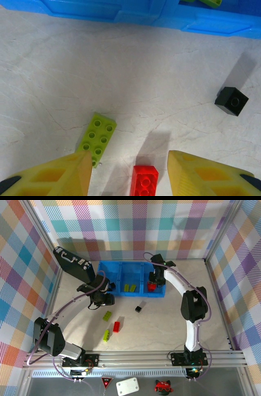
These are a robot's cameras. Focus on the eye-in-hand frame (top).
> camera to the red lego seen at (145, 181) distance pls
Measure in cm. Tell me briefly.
I'd say 21.7cm.
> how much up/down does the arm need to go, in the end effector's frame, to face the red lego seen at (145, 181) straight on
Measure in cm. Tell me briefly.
12.5cm down.
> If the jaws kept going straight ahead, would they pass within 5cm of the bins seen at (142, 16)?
Nope
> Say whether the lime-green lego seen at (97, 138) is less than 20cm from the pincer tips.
Yep
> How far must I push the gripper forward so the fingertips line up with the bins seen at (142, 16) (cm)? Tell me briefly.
Still 11.2cm.
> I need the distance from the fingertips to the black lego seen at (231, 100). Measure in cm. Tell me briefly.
20.2cm from the fingertips.
